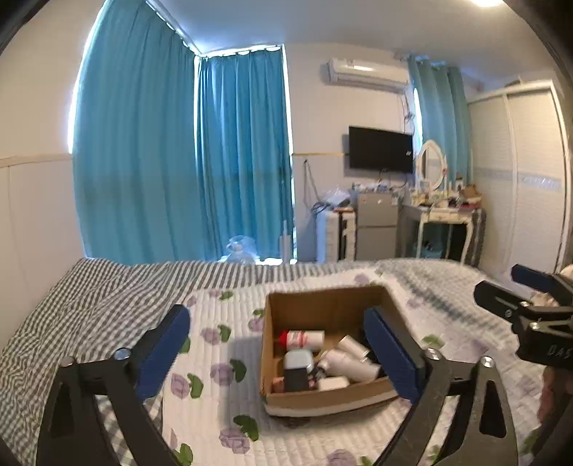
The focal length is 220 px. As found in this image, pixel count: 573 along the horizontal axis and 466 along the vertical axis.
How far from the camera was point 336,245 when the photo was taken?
6.041ft

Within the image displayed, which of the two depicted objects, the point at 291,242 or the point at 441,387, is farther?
the point at 291,242

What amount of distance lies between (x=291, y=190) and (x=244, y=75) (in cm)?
136.2

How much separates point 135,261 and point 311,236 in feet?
5.352

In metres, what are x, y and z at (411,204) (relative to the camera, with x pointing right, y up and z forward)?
(1.197, 0.285, 1.897)

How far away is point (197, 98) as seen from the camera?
1.882 metres

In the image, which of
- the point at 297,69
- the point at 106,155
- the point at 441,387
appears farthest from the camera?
the point at 297,69

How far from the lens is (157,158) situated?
1.306m

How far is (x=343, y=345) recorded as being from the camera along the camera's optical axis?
32.8 centimetres

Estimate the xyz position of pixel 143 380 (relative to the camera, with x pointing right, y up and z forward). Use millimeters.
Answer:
(-50, -52, 55)

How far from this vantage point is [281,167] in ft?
7.122

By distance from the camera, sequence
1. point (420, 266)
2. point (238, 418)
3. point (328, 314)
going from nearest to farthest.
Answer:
point (238, 418), point (328, 314), point (420, 266)

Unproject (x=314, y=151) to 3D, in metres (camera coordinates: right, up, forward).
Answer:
(0.278, 0.788, 2.065)

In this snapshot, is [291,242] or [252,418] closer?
[252,418]

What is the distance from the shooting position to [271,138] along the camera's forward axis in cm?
208.5

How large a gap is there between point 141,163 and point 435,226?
269.9cm

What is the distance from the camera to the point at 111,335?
0.271m

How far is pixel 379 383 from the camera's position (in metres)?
0.206

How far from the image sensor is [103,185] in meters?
0.831

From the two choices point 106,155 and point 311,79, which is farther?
point 311,79

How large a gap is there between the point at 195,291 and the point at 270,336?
0.878 feet

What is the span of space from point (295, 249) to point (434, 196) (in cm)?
155.0

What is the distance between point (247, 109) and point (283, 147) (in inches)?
21.81
